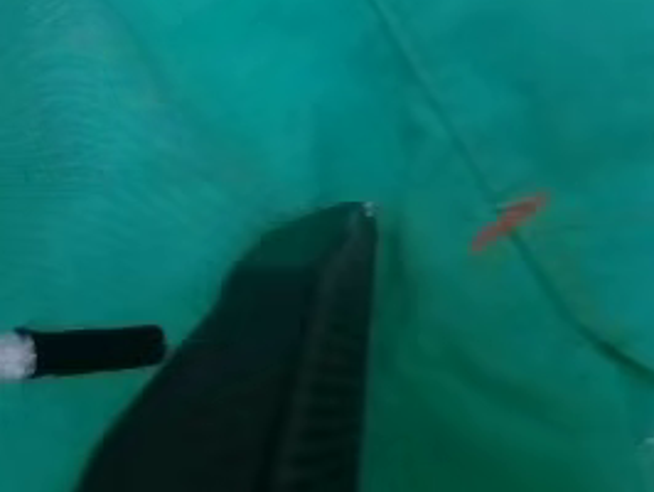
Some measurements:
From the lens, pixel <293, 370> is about 7.3 cm away.
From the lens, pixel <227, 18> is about 10.9 cm away.
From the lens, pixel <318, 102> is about 10.6 cm away.
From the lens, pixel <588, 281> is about 9.5 cm away.
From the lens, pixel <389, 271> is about 10.3 cm away.
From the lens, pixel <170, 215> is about 10.1 cm away.
